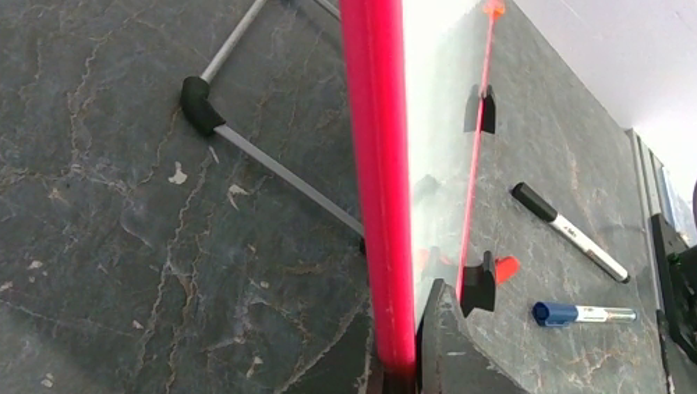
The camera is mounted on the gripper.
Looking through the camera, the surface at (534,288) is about 0.372 meters away.
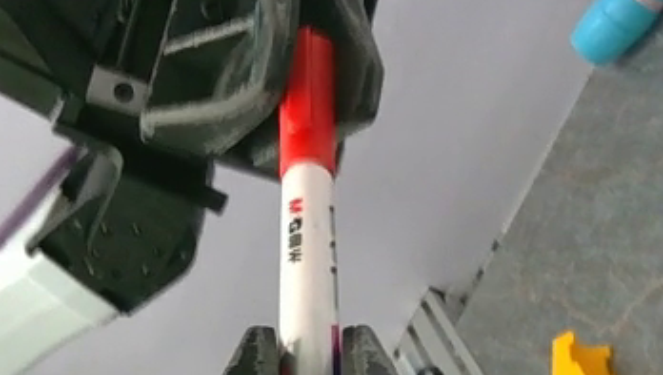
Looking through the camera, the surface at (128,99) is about 0.245 meters away.
